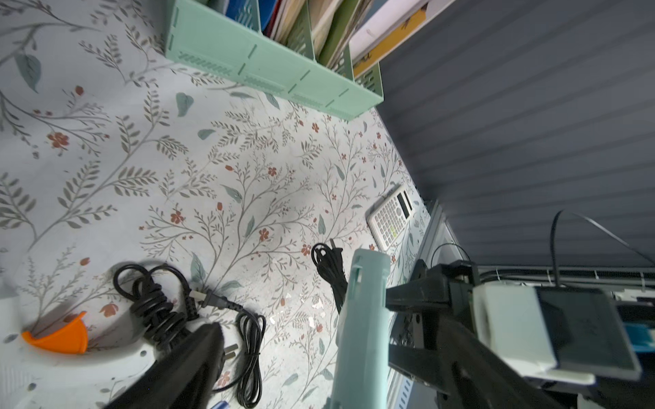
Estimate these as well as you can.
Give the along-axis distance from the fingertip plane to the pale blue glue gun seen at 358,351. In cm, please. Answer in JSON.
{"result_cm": 1.7}
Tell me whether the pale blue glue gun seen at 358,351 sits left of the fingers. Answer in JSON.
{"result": false}
